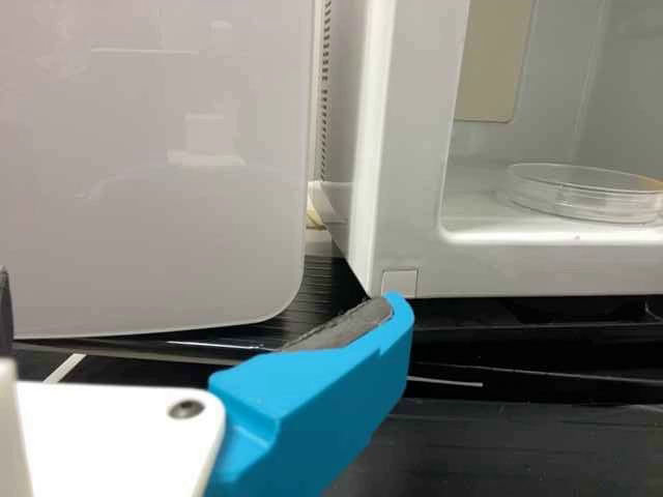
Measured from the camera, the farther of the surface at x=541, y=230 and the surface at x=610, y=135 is the surface at x=610, y=135.
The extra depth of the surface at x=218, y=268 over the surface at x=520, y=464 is seven centimetres.
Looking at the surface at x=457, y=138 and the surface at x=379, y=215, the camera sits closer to the surface at x=379, y=215.
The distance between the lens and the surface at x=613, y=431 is twenty-two centimetres.
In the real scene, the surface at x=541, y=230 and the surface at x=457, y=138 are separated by twenty-eight centimetres, point to point.
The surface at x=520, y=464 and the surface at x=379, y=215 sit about thirteen centimetres from each other.
